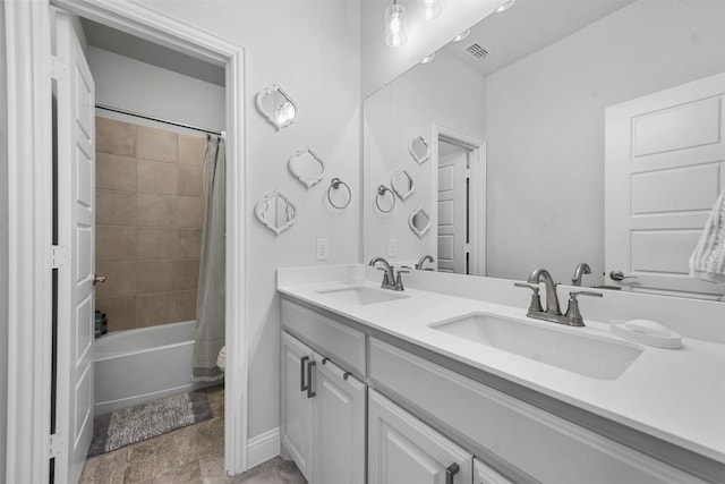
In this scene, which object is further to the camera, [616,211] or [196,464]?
[196,464]

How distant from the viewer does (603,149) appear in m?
0.89

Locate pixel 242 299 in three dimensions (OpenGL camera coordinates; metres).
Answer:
(-0.56, -0.27, -1.41)

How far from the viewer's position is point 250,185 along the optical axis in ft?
4.73

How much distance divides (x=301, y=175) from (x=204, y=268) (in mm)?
1235

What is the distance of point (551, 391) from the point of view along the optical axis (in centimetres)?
49

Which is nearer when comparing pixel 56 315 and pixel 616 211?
pixel 616 211

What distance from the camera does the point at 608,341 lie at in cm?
73

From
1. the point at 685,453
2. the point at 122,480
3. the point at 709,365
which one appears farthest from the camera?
the point at 122,480

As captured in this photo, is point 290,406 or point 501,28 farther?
point 290,406

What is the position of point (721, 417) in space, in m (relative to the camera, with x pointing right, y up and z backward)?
(0.49, -0.24, -0.41)

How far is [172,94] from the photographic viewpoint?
251 cm

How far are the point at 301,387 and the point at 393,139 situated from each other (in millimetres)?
1299

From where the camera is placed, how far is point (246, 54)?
1.45 meters

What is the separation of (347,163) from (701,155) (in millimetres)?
1412

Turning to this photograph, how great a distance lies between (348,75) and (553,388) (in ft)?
6.01

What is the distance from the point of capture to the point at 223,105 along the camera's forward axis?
273 centimetres

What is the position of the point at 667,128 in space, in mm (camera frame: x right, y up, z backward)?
(778, 289, -769)

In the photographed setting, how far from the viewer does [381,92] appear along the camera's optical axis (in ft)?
5.58

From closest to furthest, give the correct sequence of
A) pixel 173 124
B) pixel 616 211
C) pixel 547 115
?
pixel 616 211
pixel 547 115
pixel 173 124

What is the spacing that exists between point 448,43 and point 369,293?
120 centimetres

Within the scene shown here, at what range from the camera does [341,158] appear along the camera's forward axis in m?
1.75

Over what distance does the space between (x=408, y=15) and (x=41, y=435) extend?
7.71 feet
